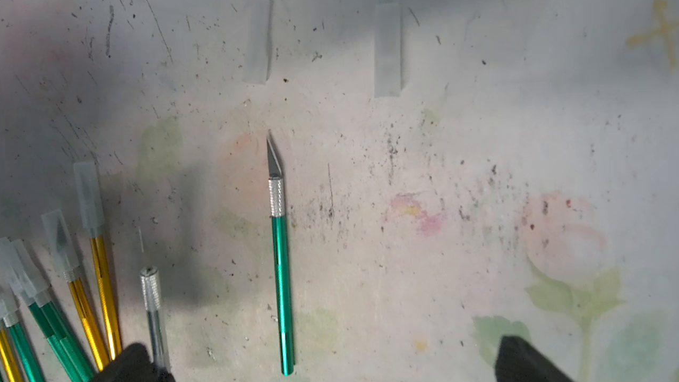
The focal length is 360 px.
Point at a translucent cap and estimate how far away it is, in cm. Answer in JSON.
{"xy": [86, 175], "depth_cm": 24.1}
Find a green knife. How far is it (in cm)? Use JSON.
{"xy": [277, 204], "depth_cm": 20.5}
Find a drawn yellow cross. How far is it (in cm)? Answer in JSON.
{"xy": [667, 27], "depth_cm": 14.8}
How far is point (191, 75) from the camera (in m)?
0.211
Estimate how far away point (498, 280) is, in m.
0.184
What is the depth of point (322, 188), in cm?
20.2
